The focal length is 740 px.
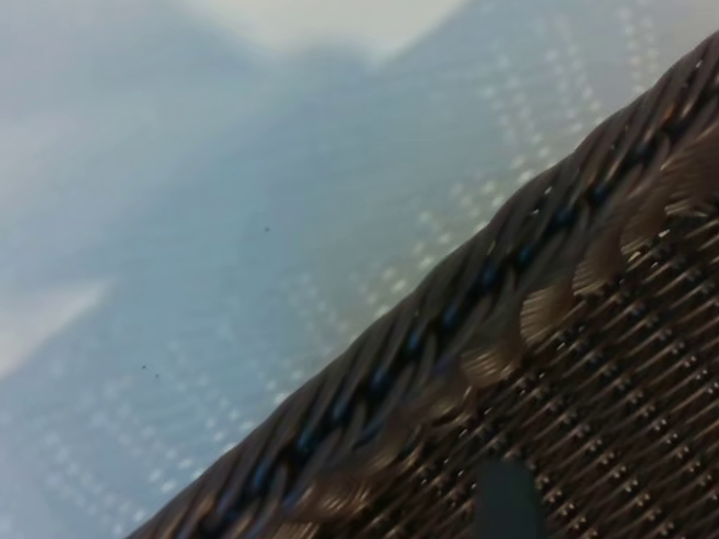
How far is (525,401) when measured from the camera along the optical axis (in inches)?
9.89

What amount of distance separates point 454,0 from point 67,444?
194mm

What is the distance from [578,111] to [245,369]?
14.7 centimetres

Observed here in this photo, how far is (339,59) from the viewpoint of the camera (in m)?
0.249

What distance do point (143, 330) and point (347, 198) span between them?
7.9cm

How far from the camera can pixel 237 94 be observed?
0.246m

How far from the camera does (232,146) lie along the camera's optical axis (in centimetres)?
24.7

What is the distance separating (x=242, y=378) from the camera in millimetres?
250

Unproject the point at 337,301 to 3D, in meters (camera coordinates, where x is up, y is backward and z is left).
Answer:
(-0.011, -0.253, 0.007)

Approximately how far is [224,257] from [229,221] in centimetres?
1.2

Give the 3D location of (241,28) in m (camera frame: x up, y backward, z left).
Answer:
(0.079, -0.245, 0.038)

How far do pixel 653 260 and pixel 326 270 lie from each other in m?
0.115

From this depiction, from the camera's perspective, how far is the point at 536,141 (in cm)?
26.0

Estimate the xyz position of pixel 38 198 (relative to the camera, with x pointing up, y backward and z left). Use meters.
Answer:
(0.022, -0.241, 0.100)

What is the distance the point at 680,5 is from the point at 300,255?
165mm

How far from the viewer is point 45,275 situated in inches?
9.53

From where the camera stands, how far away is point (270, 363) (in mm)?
251

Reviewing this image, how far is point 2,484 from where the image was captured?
243 mm
